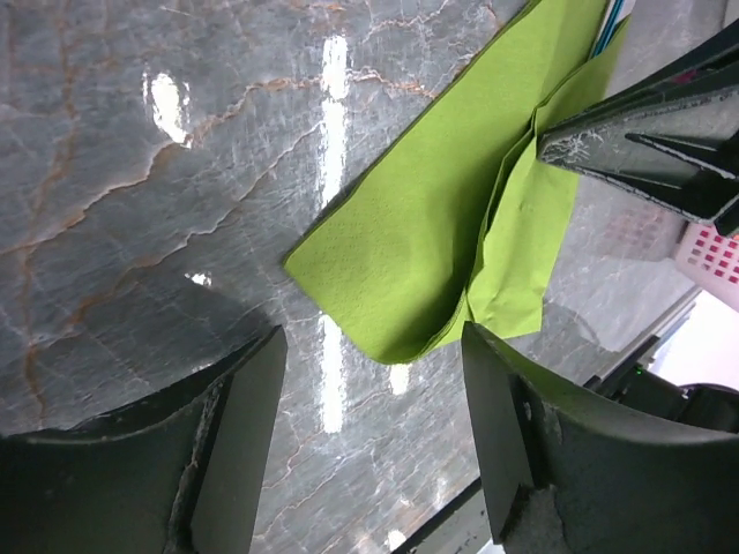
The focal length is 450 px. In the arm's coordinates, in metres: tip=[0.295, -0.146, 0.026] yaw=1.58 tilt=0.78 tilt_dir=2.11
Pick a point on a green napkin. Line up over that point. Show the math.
Green napkin: at (388, 266)
Spot straight below the gripper: (333, 308)
Offset right in the image ≈ 0.025 m
Offset up in the image ≈ 0.009 m
Image right, in the arm's axes = (cos(yaw), sin(yaw)) = (cos(1.58), sin(1.58)) = (-0.009, 1.000)
Image up, in the arm's axes = (-sin(yaw), cos(yaw)) = (-1.000, -0.009)
Move = offset right × image right + offset up × image up = 0.025 × (-0.009, 1.000) + 0.009 × (-1.000, -0.009) = (-0.009, 0.025) m
New position = tip + move = (0.295, -0.146) + (-0.009, 0.025) = (0.286, -0.121) m
Length of the move = √((-0.009)² + 0.025²) = 0.027 m
Lined up before moving (within 0.02 m)? 0.027 ≥ 0.02, so no
